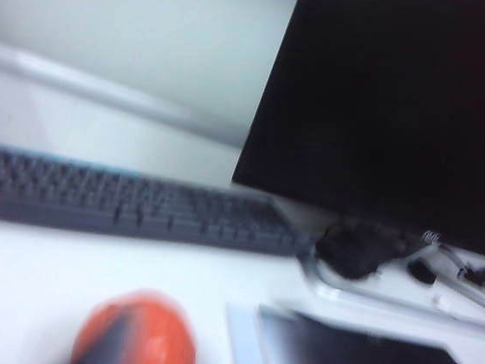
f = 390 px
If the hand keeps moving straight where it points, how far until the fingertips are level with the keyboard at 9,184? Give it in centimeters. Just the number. 27.1
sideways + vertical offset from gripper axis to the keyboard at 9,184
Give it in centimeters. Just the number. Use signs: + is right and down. -23.4, 13.9
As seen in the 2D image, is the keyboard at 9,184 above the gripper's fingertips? yes
